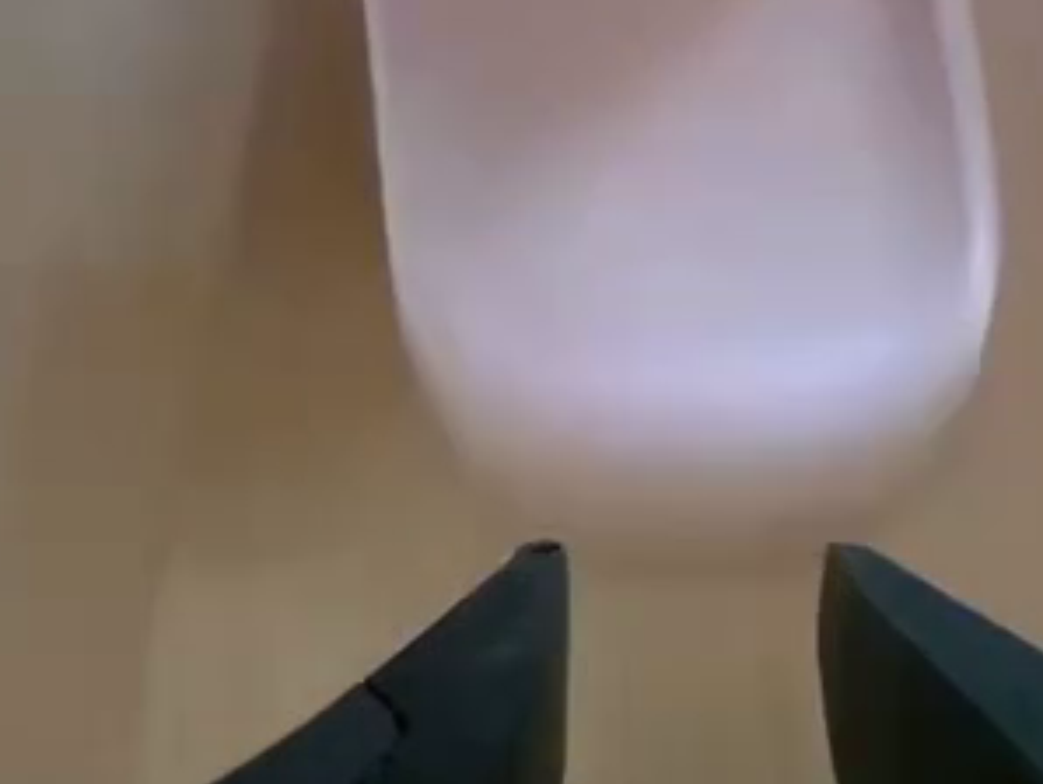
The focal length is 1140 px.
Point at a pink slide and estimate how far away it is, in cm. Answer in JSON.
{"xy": [684, 145], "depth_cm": 17.4}
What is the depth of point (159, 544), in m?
0.17
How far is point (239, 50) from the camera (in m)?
0.20
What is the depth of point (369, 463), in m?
0.17
